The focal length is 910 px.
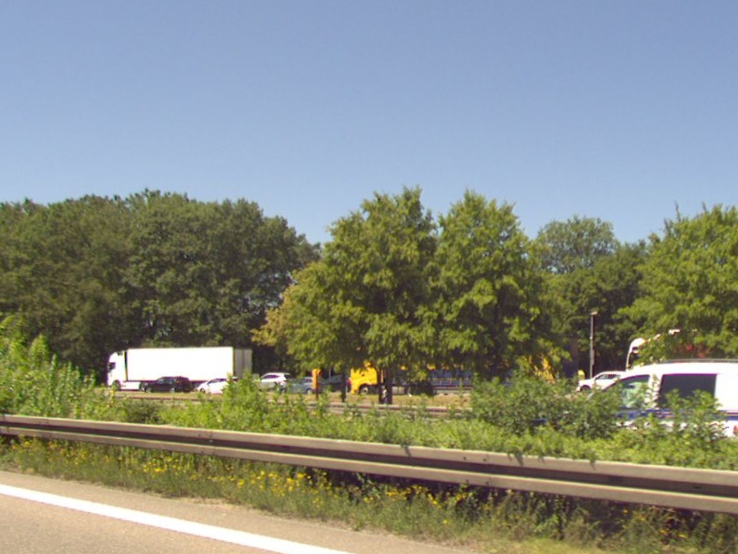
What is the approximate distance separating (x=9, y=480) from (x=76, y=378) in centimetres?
408

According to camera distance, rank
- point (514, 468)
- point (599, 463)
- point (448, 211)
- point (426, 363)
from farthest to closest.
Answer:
1. point (448, 211)
2. point (426, 363)
3. point (514, 468)
4. point (599, 463)

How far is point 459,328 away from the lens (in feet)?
137

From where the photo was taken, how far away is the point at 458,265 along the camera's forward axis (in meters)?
44.4

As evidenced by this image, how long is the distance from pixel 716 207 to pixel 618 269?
129 feet

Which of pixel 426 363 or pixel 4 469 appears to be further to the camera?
pixel 426 363

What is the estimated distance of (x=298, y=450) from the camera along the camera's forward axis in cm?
946

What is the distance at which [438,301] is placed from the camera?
42.3 m

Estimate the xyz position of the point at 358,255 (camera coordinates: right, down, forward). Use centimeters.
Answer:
(-41, -94, 4279)

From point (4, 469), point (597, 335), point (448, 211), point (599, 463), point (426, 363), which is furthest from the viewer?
point (597, 335)

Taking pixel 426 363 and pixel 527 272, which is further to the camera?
pixel 527 272

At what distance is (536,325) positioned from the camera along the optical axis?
45.4 m

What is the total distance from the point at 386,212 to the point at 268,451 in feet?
114

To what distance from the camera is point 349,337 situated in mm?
48457

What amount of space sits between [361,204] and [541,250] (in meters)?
9.24

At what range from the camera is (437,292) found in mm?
45592

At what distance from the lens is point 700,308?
33564 millimetres

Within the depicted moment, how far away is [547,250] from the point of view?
149ft

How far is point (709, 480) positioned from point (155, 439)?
7150 mm

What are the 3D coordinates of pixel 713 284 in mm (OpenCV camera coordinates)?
(13303, 287, 34242)

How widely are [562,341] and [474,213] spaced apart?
742 centimetres

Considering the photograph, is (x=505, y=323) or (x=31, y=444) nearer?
(x=31, y=444)

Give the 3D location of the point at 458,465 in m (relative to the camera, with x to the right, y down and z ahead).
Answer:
(0.79, 1.61, 7.89)
